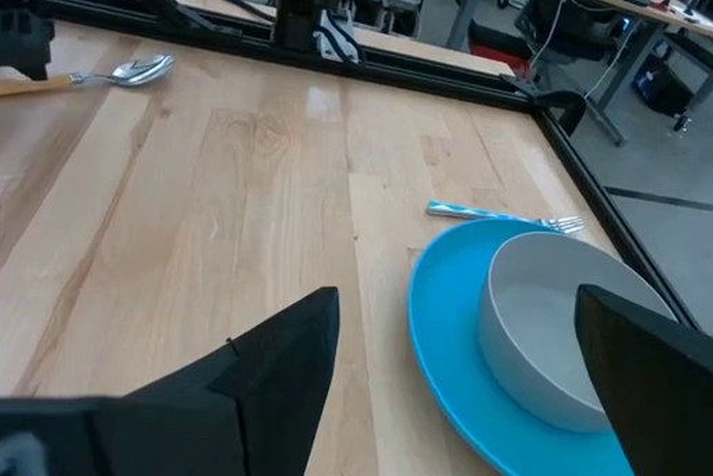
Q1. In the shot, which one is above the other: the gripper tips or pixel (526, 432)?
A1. the gripper tips

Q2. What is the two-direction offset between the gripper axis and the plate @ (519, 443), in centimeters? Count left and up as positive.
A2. (-5.9, -17.6)

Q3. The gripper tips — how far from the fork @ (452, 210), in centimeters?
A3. 35.0

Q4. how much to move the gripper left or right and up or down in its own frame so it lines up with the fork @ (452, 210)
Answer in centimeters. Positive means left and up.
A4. (-3.0, -8.8)

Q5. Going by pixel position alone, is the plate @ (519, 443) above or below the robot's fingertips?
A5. below

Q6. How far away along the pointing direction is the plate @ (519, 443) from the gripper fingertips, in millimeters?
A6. 127

